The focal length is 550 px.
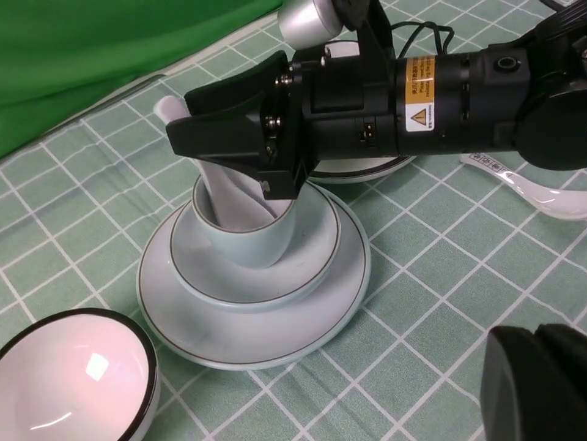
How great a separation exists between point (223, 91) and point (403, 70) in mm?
113

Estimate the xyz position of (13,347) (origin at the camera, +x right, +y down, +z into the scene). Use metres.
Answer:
(-0.179, 0.081, 0.361)

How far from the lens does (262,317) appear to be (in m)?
0.41

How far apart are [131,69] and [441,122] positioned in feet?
1.40

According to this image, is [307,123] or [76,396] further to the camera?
[76,396]

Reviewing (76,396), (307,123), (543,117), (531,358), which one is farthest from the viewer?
(76,396)

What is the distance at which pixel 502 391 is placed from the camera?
100 millimetres

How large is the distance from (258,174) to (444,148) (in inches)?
4.15

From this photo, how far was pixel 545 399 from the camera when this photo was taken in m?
0.09

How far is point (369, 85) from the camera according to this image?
0.30 metres

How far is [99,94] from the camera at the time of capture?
60.6 cm

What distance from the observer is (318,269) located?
40.6cm

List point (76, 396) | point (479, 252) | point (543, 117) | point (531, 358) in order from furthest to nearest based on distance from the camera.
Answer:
1. point (479, 252)
2. point (76, 396)
3. point (543, 117)
4. point (531, 358)

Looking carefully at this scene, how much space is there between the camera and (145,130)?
0.57m

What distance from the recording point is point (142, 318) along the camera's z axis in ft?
1.40

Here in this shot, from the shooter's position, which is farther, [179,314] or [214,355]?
[179,314]

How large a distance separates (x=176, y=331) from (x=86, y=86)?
0.32 m

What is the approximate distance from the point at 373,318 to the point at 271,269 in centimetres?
8.8

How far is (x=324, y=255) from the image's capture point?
405mm

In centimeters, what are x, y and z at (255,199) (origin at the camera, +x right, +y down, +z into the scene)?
(-2.8, -1.6, 41.9)

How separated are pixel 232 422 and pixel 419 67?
25.3 cm

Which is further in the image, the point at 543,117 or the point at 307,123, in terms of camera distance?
the point at 307,123

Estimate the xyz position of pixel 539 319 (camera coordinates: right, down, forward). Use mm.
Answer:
(179, 72, 398)
